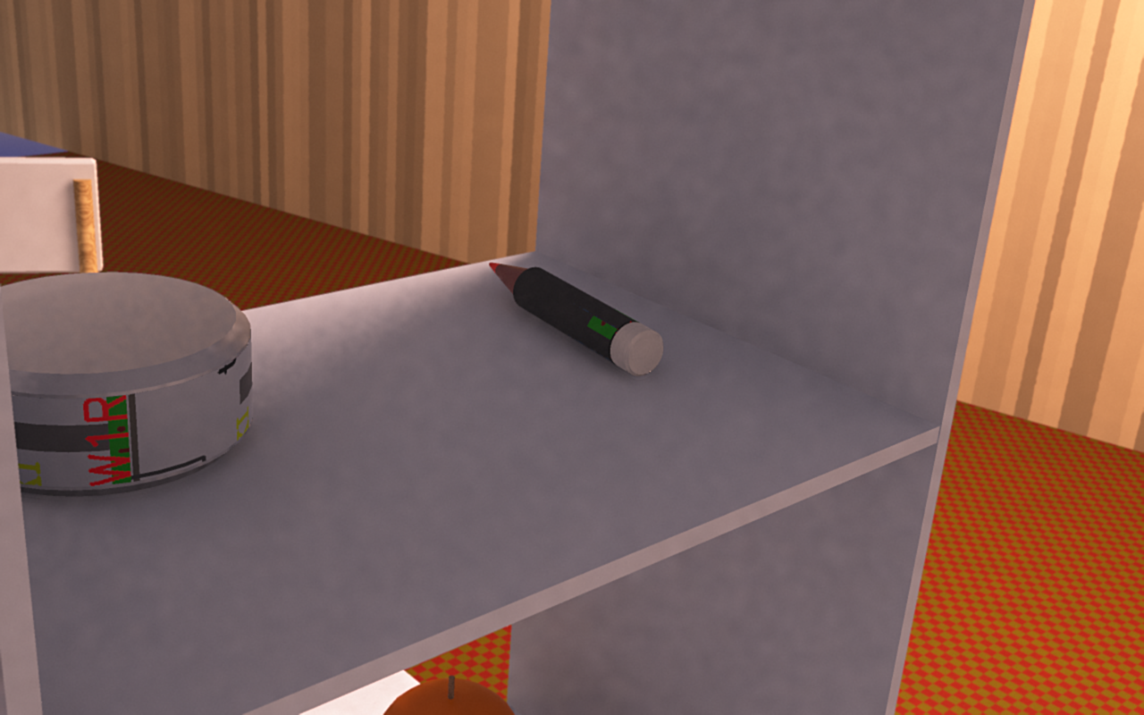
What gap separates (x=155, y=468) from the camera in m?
0.354

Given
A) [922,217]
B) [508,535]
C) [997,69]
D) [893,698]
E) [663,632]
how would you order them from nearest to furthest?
1. [508,535]
2. [997,69]
3. [922,217]
4. [893,698]
5. [663,632]

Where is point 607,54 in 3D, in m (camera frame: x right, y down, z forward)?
(0.013, -0.115, 0.512)

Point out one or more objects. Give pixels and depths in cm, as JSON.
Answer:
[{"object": "can", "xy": [122, 380], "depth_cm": 34.2}]

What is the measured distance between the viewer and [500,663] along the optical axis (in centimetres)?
241.2

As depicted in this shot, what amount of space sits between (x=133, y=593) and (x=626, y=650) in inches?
11.88

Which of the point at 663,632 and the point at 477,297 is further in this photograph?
the point at 663,632

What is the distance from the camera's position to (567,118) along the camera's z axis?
536 millimetres

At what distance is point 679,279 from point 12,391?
0.251 m

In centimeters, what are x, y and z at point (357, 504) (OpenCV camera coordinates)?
(-5.7, 3.9, 35.9)

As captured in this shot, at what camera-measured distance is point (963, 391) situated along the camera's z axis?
364.7cm

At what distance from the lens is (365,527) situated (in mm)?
348

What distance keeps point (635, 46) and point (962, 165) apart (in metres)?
0.145

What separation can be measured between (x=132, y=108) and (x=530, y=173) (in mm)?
1801

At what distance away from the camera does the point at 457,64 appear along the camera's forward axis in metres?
4.222

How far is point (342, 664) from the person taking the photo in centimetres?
29.4

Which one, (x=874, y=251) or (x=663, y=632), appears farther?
(x=663, y=632)

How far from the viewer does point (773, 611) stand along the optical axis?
1.662 ft
